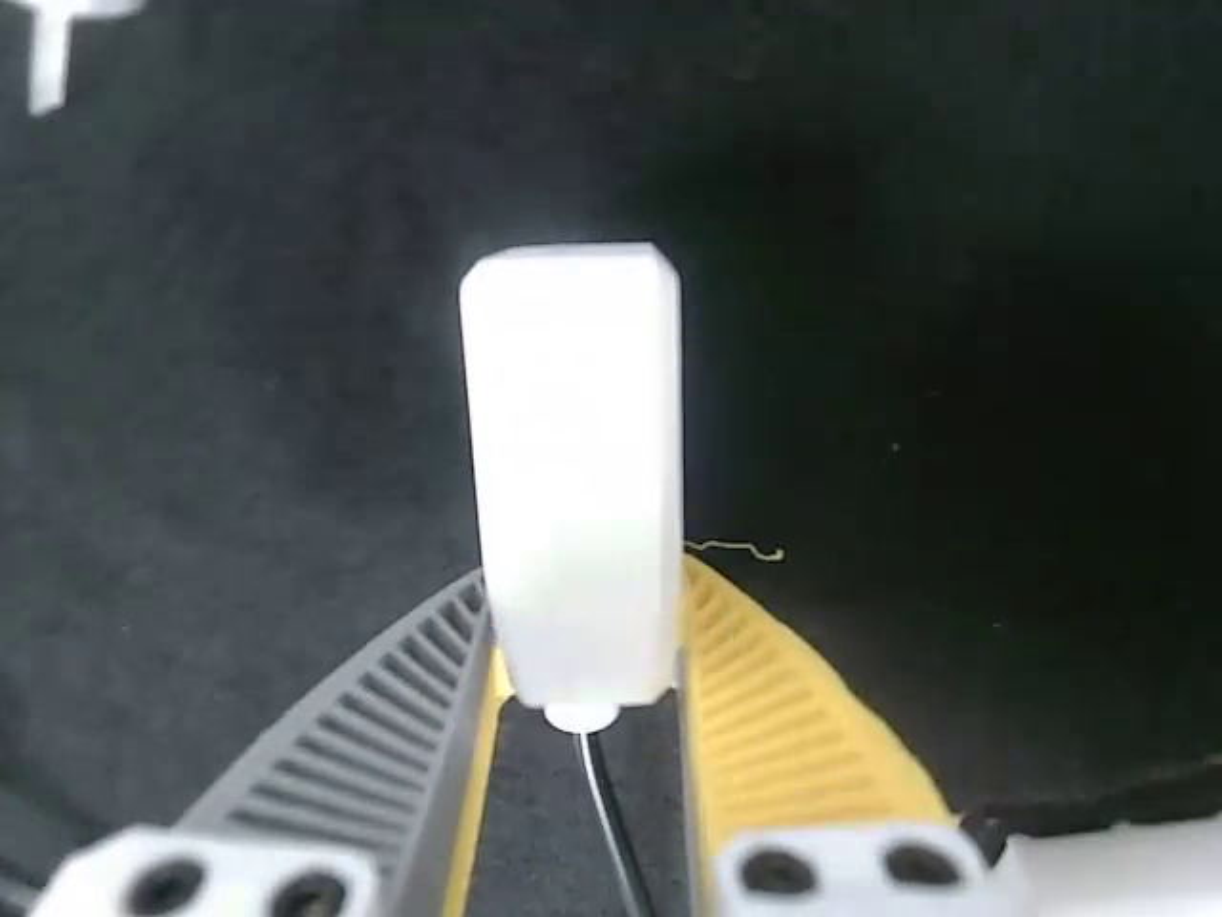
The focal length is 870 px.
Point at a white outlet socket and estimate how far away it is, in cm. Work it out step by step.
Pixel: (575, 480)
Edge pixels: (476, 492), (682, 486)
Size in the image = sqrt((682 - 476)**2 + (492 - 486)**2) = 206 px
True size ~ 2.4 cm
Depth = focal length * true size / size in the image = 870 * 2.4 / 206 = 10.1 cm
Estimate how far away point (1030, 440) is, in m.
0.126
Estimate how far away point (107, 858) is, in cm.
7.1
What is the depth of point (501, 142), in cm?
12.4
